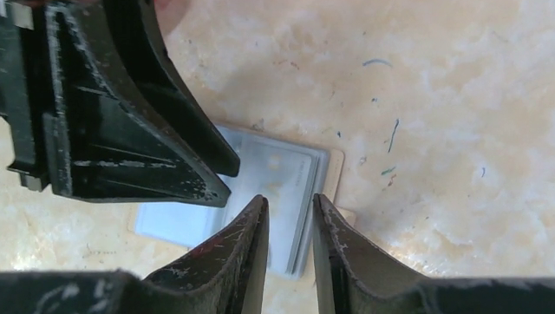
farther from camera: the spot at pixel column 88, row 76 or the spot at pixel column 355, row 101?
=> The spot at pixel column 355, row 101
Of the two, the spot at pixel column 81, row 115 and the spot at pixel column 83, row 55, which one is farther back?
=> The spot at pixel column 81, row 115
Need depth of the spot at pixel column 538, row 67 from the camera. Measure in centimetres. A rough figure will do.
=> 24 cm
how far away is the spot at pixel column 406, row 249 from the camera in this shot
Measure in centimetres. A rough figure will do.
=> 26 cm
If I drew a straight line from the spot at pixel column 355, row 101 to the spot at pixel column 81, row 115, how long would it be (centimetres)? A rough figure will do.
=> 18 cm
